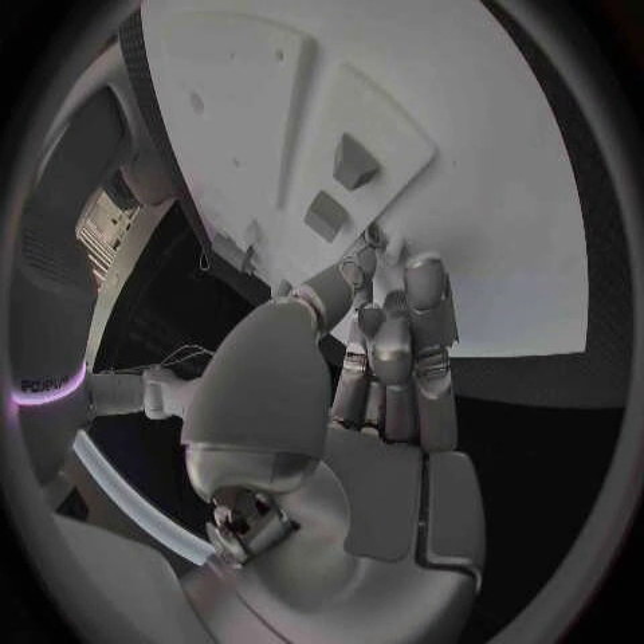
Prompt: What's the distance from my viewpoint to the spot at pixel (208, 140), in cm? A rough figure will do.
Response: 10

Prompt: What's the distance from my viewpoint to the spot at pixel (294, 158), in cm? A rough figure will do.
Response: 10

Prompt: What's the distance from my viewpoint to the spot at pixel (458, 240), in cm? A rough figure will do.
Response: 8

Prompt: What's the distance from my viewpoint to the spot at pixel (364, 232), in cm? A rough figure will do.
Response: 12

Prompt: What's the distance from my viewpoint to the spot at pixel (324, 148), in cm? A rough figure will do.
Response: 8

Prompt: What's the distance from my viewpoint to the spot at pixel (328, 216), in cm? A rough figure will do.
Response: 10

